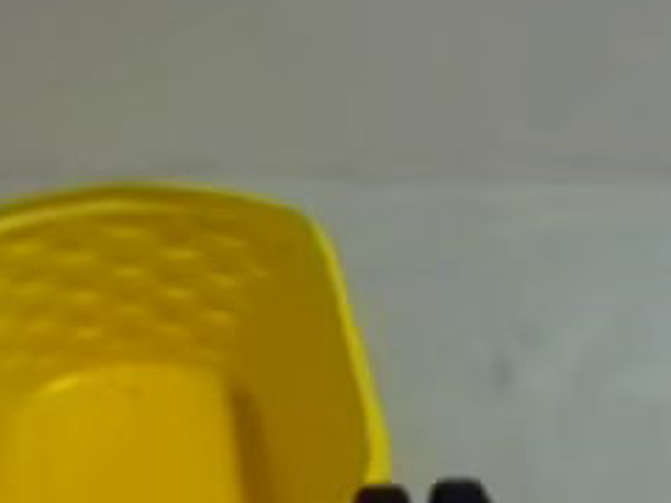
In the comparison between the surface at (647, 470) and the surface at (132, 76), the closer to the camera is the surface at (647, 470).
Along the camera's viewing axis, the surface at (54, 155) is 72.6 cm out.
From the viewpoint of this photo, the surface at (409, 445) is 55.9 cm away.
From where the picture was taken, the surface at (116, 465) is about 53.0 cm away.
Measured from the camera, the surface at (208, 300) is 56.5 cm away.
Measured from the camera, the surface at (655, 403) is 59.6 cm away.
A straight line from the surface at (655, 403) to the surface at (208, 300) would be 25.8 cm long.
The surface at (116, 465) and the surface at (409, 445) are 15.2 cm apart.
